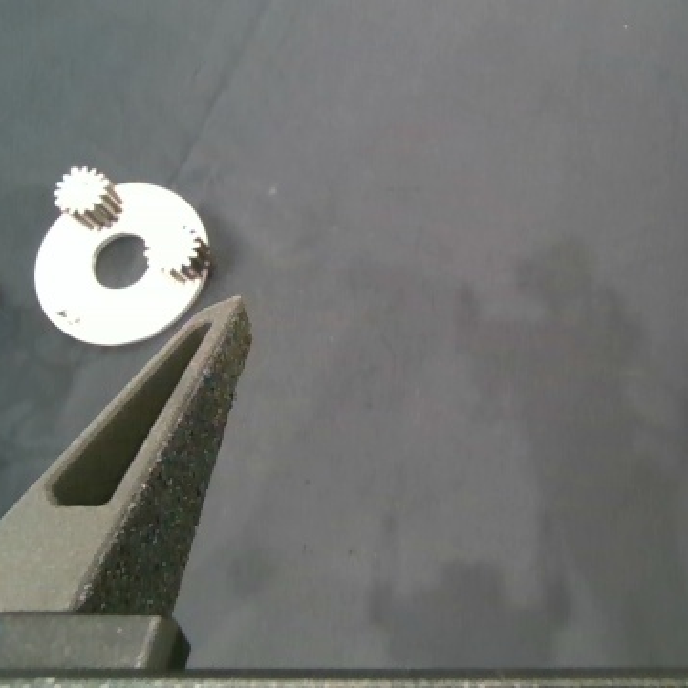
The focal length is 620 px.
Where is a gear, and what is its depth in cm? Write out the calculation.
Location: (88, 201)
Edge pixels: (76, 218), (103, 177)
Size in the image = sqrt((103 - 76)**2 + (218 - 177)**2) = 49 px
Physical size ~ 3.9 cm
Distance from the camera = focal length * physical size / size in the image = 620 * 3.9 / 49 = 49.3 cm
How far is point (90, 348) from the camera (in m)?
0.48
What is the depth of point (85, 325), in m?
0.48
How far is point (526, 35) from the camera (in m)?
0.55
